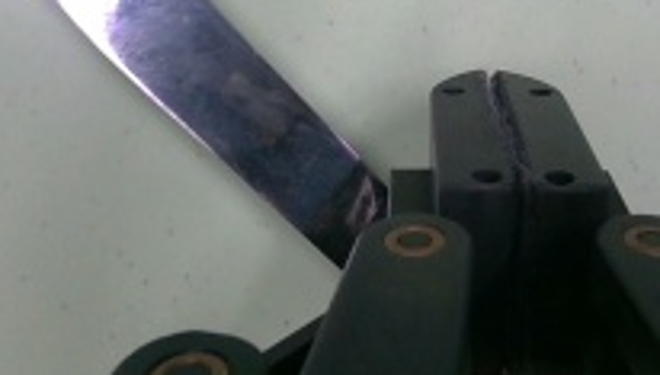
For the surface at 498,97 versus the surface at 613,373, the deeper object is the surface at 498,97.
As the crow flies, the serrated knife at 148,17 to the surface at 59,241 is 3.3 centimetres.
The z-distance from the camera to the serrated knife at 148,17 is 10.0 centimetres.
